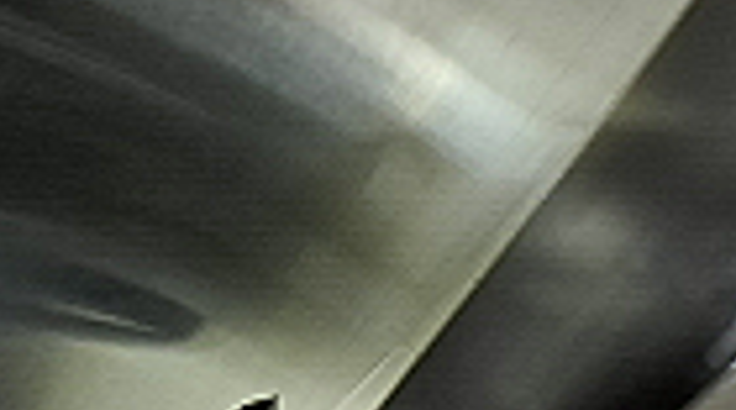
Going straight from pixel [197, 254] to the dishwasher at [312, 170] covers 0.034 m.
Between the dishwasher at [312, 170] and pixel [55, 144], the one lying at greater depth is the dishwasher at [312, 170].
By my estimate, pixel [386, 233] is 0.138 m from the camera.
Seen from the camera, pixel [465, 134] lies further off than pixel [197, 254] by about 0.023 m.
The distance between the camera and pixel [7, 113] comes out to 0.085 m.
